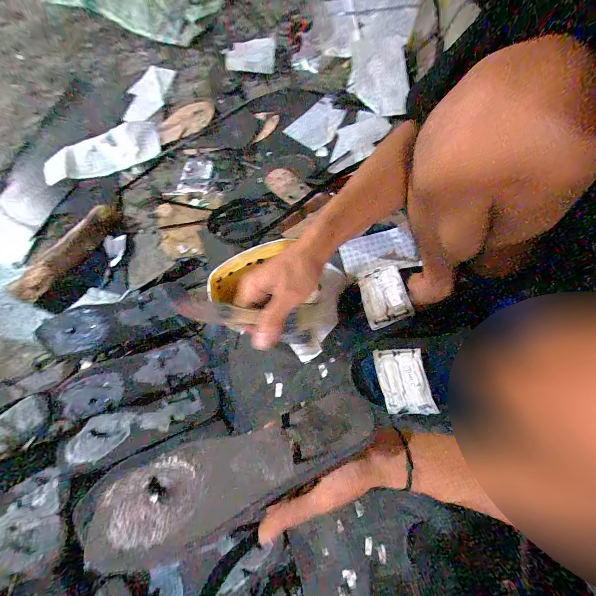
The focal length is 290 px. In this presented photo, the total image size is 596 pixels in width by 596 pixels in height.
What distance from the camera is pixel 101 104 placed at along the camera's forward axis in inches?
32.19

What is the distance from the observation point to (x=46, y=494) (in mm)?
464

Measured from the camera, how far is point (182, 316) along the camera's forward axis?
23.04 inches

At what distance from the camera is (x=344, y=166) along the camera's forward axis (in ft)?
2.24

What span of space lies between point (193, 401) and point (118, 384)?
13.8 cm

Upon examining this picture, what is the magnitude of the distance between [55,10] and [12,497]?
1423mm

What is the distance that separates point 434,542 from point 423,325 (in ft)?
1.10

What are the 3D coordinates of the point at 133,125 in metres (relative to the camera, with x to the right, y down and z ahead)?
(-0.423, -0.443, 0.755)

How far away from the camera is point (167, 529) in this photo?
0.763 ft

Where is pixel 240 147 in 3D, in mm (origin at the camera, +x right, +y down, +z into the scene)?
(-145, -378, 735)

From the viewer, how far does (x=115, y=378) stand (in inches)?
20.81

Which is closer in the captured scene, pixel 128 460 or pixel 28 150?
pixel 128 460

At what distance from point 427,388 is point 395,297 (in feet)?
0.52

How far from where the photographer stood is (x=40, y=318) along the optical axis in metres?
0.62

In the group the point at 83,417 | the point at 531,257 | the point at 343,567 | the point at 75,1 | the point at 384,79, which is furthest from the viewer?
the point at 75,1

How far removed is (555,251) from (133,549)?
53.8cm

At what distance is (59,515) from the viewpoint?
0.43 m

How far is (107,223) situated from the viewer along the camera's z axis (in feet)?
2.15

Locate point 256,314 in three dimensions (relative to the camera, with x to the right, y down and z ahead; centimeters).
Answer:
(-4.2, 1.6, 29.7)

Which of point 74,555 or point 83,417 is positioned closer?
point 74,555

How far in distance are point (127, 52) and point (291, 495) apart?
3.976 feet

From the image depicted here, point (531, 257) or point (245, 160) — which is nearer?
point (531, 257)

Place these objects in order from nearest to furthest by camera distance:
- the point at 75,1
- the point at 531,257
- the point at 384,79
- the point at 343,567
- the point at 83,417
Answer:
the point at 531,257
the point at 343,567
the point at 83,417
the point at 384,79
the point at 75,1
